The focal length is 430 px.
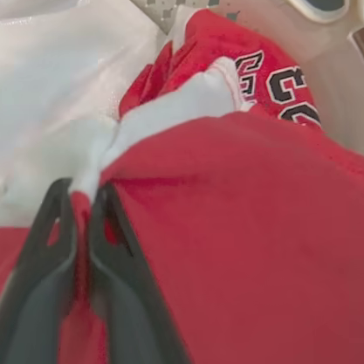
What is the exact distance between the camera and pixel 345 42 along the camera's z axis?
8.82 inches

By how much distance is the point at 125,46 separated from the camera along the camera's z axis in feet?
0.875

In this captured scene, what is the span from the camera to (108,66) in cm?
26.3

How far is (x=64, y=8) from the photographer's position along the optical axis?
26.1 centimetres

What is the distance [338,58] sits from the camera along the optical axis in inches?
9.04

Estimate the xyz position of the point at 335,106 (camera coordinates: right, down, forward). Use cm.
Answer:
(7.4, -3.8, 23.8)

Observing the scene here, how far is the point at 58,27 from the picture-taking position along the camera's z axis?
0.260 m

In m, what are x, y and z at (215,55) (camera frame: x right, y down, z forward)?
(0.016, -0.064, 0.228)

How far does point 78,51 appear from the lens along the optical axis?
0.857 ft

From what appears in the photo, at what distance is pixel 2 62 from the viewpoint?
24.7 cm

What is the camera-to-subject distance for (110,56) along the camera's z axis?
10.40 inches
